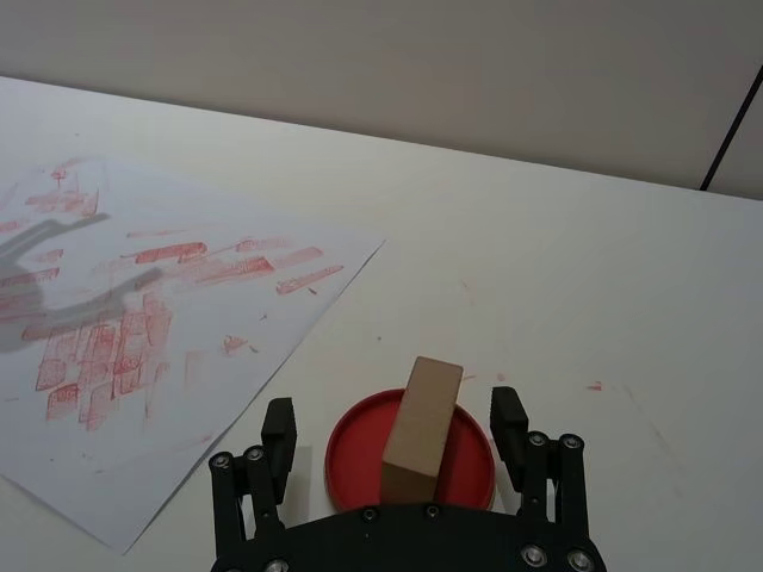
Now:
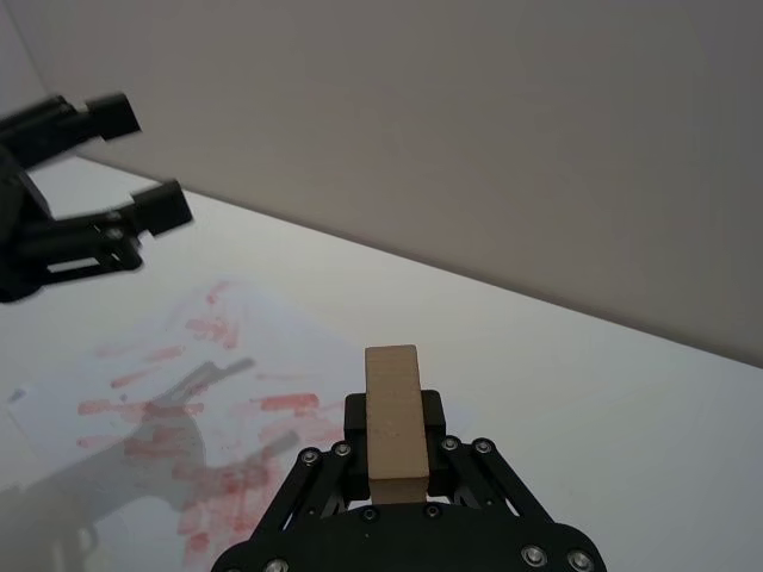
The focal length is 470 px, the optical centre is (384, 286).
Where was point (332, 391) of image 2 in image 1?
[221, 236]
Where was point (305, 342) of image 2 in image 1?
[184, 200]
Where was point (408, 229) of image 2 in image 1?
[290, 89]
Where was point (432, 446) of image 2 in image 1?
on the gripper
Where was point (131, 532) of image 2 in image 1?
out of view
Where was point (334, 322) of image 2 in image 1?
[216, 180]
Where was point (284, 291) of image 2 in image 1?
[153, 160]
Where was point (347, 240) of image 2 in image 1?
[224, 116]
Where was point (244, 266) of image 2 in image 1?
[101, 144]
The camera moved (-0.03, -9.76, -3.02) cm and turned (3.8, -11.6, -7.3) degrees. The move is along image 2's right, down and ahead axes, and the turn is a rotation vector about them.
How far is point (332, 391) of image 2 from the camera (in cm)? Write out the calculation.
In image 1: (221, 236)
Lens distortion: small
Without the rotation = (221, 236) rotated by (-3.8, 11.6, 7.3) degrees = (328, 256)
Parallax in y = 256 - 391 = -135 px
Pixels from centre = 256 - 286 = -30 px
Depth = (focal length * move down - pixels from centre * move ahead) / parallax = (470 * (-9.76) - (-30) * (-3.02)) / (-135) = (-4587.2 - 90.6) / (-135) = -4677.8 / (-135) = 34.7 cm
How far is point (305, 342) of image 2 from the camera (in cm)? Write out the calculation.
In image 1: (184, 200)
Lens distortion: small
Without the rotation = (184, 200) rotated by (-3.8, 11.6, 7.3) degrees = (300, 219)
Parallax in y = 219 - 342 = -123 px
Pixels from centre = 219 - 286 = -67 px
Depth = (focal length * move down - pixels from centre * move ahead) / parallax = (470 * (-9.76) - (-67) * (-3.02)) / (-123) = (-4587.2 - 202.34) / (-123) = -4789.54 / (-123) = 38.9 cm
